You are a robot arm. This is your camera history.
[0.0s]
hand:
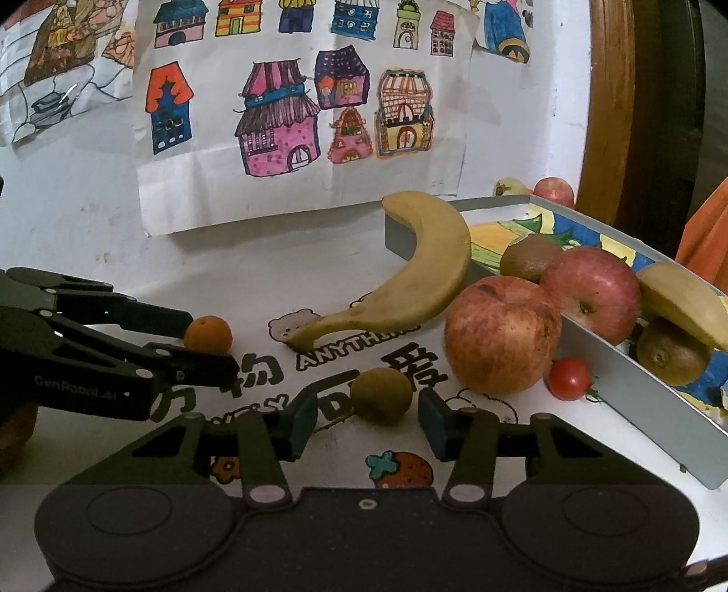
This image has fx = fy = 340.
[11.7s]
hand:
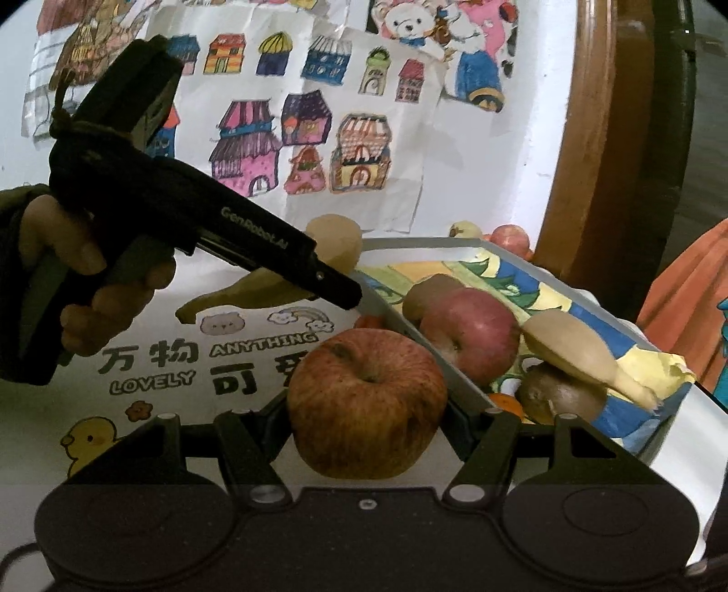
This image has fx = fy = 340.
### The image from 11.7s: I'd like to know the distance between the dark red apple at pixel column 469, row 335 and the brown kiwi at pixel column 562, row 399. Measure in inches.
2.9

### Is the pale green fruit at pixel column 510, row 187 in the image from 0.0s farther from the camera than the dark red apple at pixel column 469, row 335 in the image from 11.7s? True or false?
true

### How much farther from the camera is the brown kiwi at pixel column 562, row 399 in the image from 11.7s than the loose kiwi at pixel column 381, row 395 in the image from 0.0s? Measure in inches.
1.0

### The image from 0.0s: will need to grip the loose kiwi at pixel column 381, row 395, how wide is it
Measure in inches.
1.2

